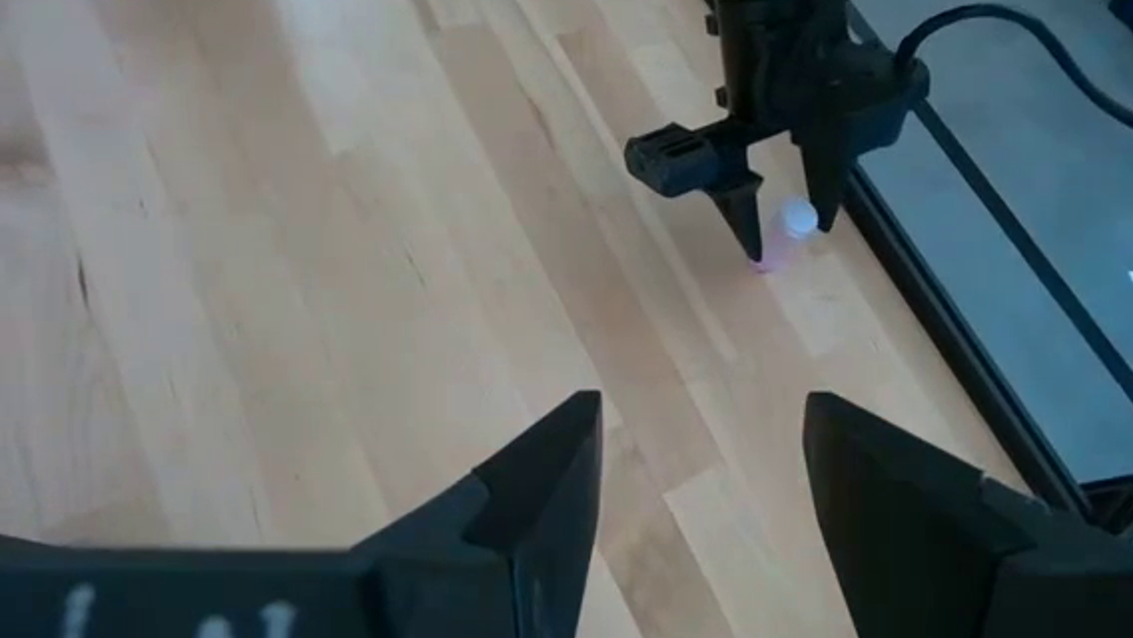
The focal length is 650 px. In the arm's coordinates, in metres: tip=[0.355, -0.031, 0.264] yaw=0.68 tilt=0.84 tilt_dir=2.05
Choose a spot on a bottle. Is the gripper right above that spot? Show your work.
Bottle: pixel (790, 228)
Spot straight below the gripper: (548, 581)
Offset right in the picture ≈ 0.134 m
Offset up in the picture ≈ 0.207 m
Picture right, in the arm's axes = (cos(yaw), sin(yaw)) = (cos(0.68), sin(0.68)) = (0.778, 0.629)
Picture up, in the arm's axes = (-sin(yaw), cos(yaw)) = (-0.629, 0.778)
Move = offset right · picture right + offset up · picture up = 0.134 · (0.778, 0.629) + 0.207 · (-0.629, 0.778) = (-0.026, 0.245) m
Target = tip + move = (0.355, -0.031) + (-0.026, 0.245) = (0.329, 0.214) m
Distance to move = √((-0.026)² + 0.245²) = 0.246 m
Lined up (within 0.02 m)? 0.246 ≥ 0.02, so no
